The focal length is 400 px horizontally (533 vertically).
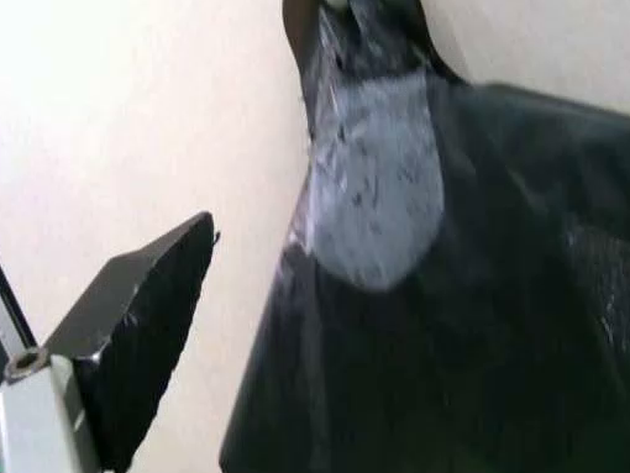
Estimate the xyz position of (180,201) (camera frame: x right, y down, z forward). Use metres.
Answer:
(-0.104, -0.021, 0.321)

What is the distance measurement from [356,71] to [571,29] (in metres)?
0.088

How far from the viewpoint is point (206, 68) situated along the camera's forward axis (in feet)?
0.864

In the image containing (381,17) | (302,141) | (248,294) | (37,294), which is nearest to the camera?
(381,17)

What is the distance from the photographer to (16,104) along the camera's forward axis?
41.7 centimetres

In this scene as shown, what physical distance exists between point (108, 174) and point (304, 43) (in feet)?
0.903

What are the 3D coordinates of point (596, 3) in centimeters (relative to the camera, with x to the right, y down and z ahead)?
(10.8, -6.7, 14.3)

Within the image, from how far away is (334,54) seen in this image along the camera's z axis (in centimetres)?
14.8

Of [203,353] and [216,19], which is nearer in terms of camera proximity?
[216,19]

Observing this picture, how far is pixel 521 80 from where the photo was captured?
0.166 m

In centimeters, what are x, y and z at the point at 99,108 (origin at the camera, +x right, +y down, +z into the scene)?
(-17.9, -8.1, 34.3)

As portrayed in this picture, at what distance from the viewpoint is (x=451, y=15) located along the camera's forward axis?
174 millimetres

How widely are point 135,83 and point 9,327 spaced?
2.725 ft

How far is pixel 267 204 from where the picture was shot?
27.1 cm

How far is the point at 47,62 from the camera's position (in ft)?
1.192

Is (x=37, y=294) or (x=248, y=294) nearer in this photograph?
(x=248, y=294)

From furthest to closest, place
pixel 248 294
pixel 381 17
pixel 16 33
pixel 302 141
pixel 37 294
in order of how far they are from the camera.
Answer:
pixel 37 294 → pixel 16 33 → pixel 248 294 → pixel 302 141 → pixel 381 17

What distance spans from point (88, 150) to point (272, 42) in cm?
23.0

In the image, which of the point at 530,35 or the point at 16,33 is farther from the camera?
the point at 16,33

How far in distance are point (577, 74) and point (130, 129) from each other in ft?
1.014

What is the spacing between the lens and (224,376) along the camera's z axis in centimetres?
36.1

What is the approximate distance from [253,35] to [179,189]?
0.123 meters

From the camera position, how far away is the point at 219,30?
249 millimetres
